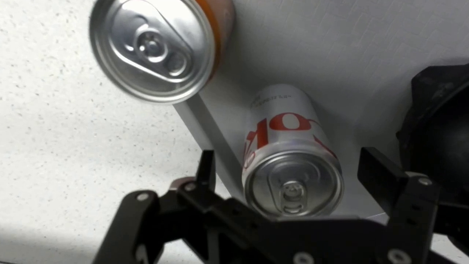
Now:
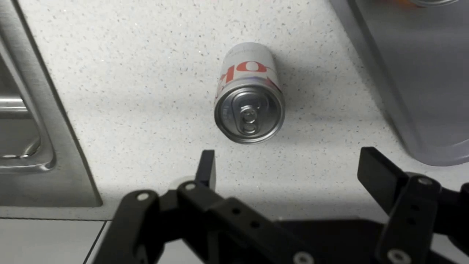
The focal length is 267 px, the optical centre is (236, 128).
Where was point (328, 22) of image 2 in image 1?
hidden
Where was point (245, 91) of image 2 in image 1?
moved
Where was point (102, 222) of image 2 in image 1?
out of view
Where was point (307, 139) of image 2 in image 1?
hidden
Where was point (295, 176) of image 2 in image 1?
hidden
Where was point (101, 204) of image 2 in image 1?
out of view
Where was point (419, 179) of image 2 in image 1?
on the gripper
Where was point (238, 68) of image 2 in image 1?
moved
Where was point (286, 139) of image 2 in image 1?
hidden
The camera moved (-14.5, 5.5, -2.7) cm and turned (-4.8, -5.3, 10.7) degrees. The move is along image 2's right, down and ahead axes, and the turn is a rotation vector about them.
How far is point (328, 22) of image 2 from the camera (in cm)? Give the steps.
Same point in image 1: hidden, so can't triangulate
Estimated depth ≈ 26.3 cm
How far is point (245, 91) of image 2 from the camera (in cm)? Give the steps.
Same point in image 1: it moved, so can't triangulate
Estimated depth ≈ 19.5 cm
